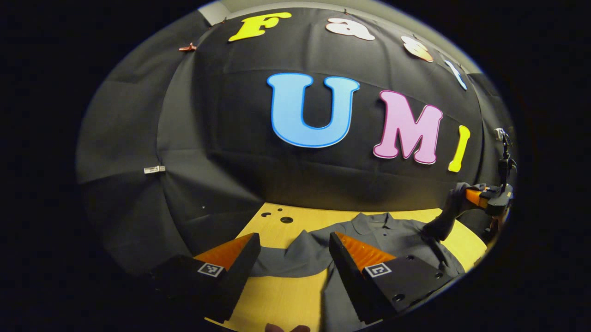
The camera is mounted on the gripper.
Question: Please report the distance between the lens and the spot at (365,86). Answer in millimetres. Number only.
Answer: 419

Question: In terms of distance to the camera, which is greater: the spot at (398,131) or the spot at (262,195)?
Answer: spot at (262,195)

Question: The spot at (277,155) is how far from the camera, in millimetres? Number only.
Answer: 538

